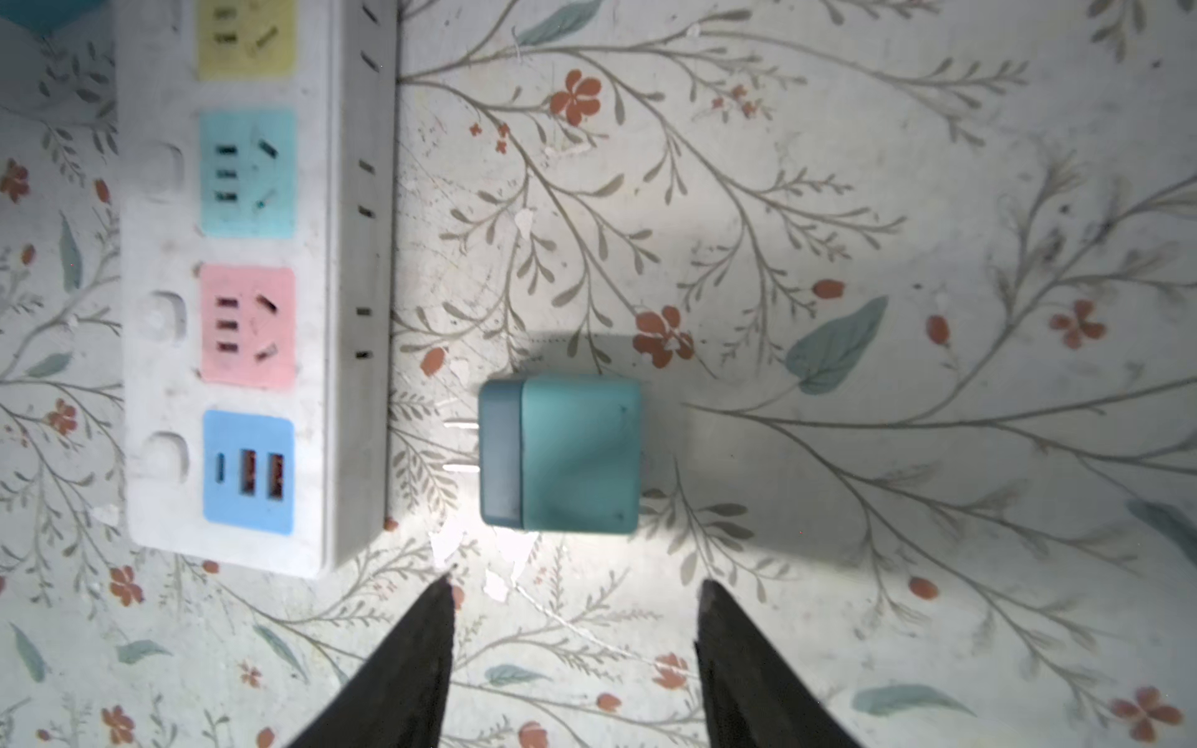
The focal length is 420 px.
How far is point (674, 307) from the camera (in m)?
0.132
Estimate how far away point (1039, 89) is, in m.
0.111
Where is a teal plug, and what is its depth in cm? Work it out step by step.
Location: (558, 427)
Edges: (479, 451), (640, 456)
Apparent size = sqrt((640 - 479)^2 + (456 - 451)^2) = 161 px
Physical size: about 4.5 cm
Distance from the camera = focal length * physical size / apparent size = 420 * 4.5 / 161 = 11.7 cm
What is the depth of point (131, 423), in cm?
13.8
